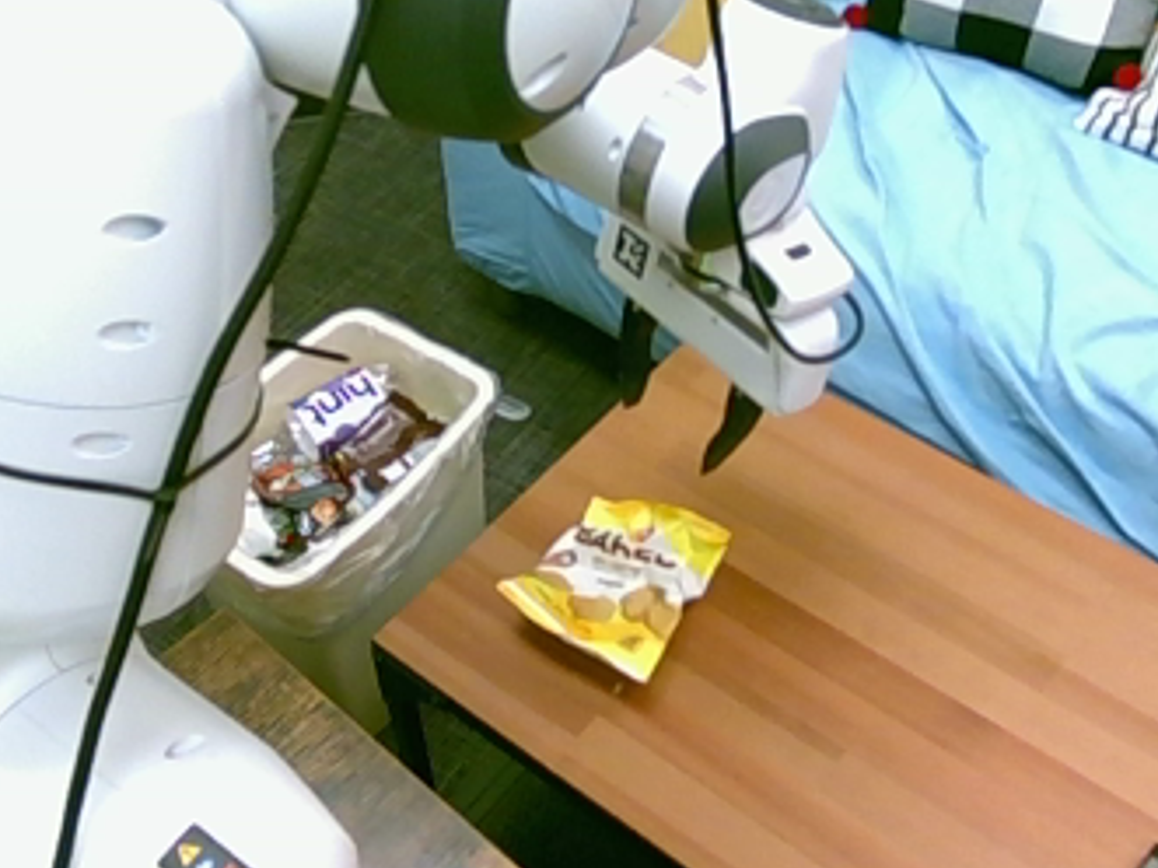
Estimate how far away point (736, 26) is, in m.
0.78
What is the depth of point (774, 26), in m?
0.77
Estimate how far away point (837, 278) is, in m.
0.86
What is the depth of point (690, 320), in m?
0.94
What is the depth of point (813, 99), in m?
0.80
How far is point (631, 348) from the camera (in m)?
1.01
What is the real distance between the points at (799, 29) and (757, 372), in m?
0.23
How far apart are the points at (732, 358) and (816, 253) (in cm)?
9.5
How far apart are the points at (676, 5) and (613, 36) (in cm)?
3.5
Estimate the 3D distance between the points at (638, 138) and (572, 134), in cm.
4.3
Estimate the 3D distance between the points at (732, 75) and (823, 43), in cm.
6.4
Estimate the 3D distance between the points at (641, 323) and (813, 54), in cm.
27.0
